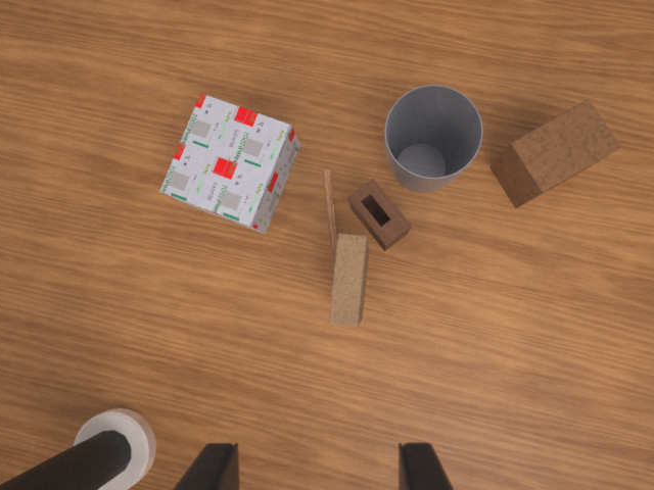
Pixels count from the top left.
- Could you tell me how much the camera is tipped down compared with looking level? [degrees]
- 82°
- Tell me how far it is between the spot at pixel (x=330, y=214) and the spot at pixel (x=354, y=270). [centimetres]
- 16.3 cm
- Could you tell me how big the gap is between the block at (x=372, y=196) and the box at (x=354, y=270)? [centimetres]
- 1.4 cm
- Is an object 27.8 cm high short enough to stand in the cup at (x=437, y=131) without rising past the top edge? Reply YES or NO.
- NO
